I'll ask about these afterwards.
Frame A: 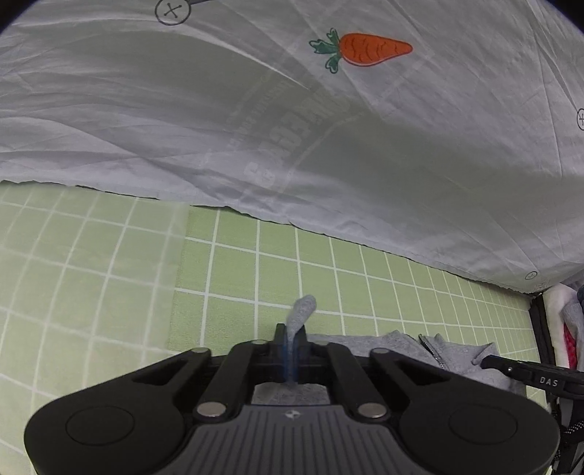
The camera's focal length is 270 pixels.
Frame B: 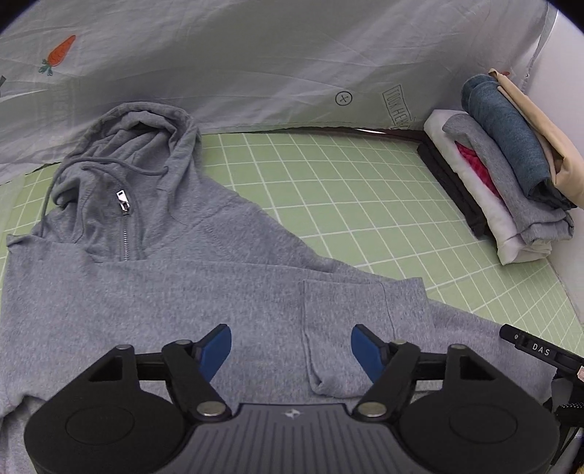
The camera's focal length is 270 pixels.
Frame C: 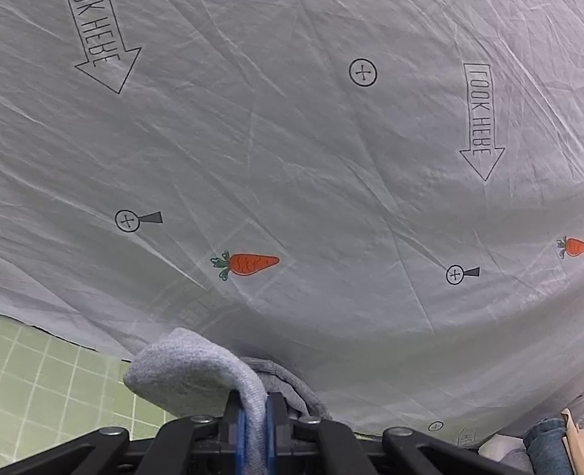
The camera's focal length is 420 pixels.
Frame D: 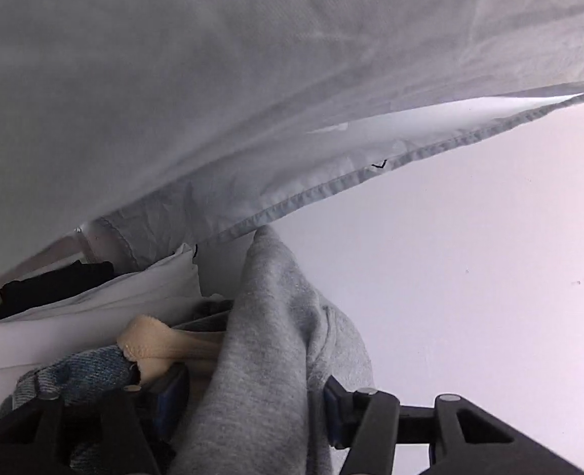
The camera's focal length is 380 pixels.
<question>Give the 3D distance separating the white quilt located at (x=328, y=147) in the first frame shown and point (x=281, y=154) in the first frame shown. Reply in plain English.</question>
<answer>Around 0.045 m, point to point.</answer>
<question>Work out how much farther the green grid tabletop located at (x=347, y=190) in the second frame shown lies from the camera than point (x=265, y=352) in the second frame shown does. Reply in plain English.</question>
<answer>About 0.173 m.</answer>
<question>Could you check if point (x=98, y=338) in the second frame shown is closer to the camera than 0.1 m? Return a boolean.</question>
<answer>False</answer>
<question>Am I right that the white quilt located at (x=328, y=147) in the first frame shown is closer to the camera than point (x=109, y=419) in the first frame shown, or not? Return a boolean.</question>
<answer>False</answer>
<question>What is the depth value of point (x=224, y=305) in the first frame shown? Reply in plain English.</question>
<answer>0.195 m from the camera.</answer>
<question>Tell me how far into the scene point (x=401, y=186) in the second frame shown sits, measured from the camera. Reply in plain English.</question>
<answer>It's roughly 0.398 m from the lens.</answer>
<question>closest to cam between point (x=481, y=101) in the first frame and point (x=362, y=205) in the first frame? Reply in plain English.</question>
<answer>Point (x=481, y=101) in the first frame is in front.</answer>
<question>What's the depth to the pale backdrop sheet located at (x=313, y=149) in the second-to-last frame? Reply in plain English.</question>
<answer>It's 0.423 m away.</answer>
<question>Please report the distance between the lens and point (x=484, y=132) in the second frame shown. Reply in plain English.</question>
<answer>Estimated at 0.335 m.</answer>
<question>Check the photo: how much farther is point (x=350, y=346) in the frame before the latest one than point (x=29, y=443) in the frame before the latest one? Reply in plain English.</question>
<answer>Looks like 0.256 m.</answer>
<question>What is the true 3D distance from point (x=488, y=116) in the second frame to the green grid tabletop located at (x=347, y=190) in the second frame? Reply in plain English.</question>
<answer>About 0.284 m.</answer>
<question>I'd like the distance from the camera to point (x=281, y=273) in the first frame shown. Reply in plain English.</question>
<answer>Point (x=281, y=273) in the first frame shown sits about 0.232 m away.</answer>
